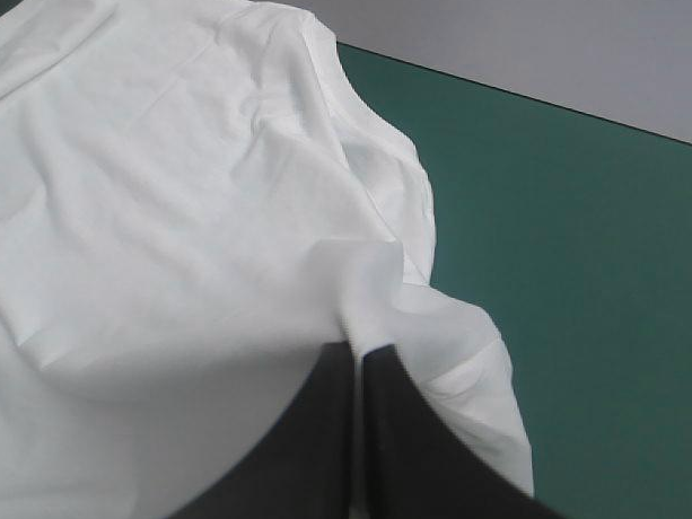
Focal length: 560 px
the surface at (378, 200) camera distance (centimeters):
38.8
the surface at (198, 263) range from camera (centimeters):
36.8
farther-by the surface at (44, 100) vs the surface at (174, 283) (centimeters):
7.5
deeper object, the surface at (210, 184) vs the surface at (245, 478):
surface at (210, 184)
the surface at (300, 414) depth (centimeters):
9.0
the surface at (44, 100) / the surface at (300, 414) distance (centimeters):
44.0
